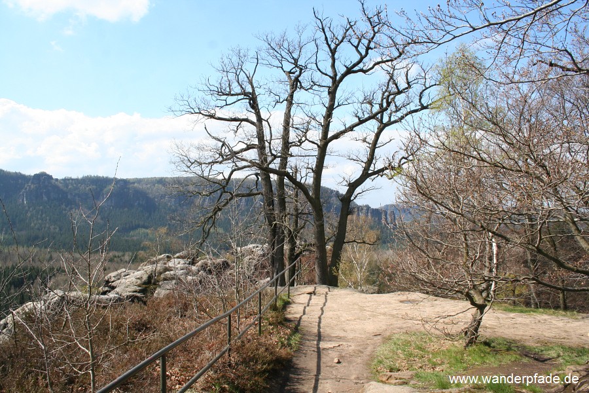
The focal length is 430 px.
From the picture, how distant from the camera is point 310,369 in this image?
7.61m

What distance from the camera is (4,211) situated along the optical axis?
6.23 metres

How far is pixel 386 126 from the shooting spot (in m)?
19.2

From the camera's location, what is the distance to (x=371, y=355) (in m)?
8.45

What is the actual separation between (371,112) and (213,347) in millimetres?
13846

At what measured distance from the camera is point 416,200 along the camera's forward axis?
6871 mm

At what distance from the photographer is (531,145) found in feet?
17.8

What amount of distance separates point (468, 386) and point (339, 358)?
2.82 m

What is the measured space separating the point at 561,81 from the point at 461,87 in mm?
5296

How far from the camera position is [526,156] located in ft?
17.6

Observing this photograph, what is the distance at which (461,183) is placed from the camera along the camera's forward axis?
6418 mm

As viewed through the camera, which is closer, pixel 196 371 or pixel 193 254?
pixel 196 371

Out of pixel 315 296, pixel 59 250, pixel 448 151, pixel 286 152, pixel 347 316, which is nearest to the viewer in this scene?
pixel 448 151

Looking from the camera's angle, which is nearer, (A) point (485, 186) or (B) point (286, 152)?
(A) point (485, 186)

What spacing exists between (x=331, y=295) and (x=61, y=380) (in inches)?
383

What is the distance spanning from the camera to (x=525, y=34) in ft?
16.4

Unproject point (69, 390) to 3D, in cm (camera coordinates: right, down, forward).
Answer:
(-390, 336, 735)

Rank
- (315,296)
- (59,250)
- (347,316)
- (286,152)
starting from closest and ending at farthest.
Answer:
(59,250) → (347,316) → (315,296) → (286,152)

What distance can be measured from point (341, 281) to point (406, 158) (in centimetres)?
4132

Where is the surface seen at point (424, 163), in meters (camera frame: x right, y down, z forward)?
(2.03, -0.52, 6.63)

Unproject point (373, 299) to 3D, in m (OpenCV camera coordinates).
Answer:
(2.79, 3.63, 15.05)

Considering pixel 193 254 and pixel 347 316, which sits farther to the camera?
pixel 193 254

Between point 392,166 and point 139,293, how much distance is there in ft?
44.9
